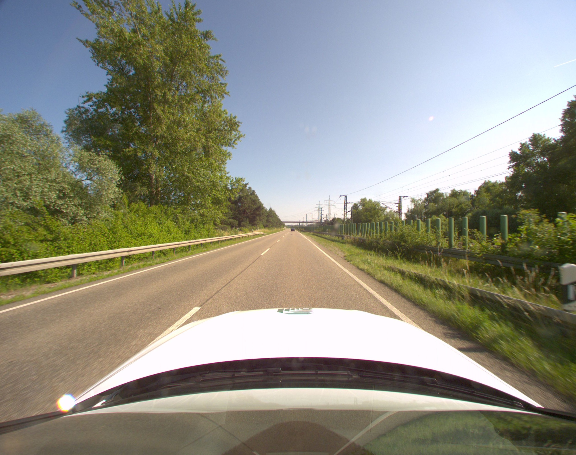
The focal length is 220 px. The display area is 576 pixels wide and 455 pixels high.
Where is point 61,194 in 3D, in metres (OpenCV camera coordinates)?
(-14.52, -1.94, 13.54)

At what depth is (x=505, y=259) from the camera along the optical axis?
6.30 m

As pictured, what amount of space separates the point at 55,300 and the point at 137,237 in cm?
831

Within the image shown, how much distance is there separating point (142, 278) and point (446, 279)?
823 cm

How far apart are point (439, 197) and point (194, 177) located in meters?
86.9

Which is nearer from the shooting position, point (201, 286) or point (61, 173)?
point (201, 286)

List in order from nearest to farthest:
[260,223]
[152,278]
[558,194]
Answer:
[152,278], [558,194], [260,223]

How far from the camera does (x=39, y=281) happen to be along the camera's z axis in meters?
6.56

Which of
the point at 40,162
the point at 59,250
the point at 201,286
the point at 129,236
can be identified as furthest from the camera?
the point at 40,162

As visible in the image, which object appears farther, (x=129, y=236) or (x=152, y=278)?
(x=129, y=236)

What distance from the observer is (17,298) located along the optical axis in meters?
4.88

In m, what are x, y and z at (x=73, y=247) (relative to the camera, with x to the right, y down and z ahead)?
(-8.87, 0.86, 8.73)

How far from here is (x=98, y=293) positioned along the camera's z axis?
5228mm

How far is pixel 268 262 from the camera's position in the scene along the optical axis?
30.8 feet

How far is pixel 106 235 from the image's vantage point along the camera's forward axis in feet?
33.8

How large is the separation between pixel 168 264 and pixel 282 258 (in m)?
5.19

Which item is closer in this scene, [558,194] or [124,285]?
[124,285]

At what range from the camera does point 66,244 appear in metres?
8.49

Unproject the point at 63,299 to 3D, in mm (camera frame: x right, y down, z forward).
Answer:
(-5046, 1604, 4767)

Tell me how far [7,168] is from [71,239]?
6603 mm

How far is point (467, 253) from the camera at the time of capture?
288 inches

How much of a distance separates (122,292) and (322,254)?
356 inches

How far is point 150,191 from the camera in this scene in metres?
19.3
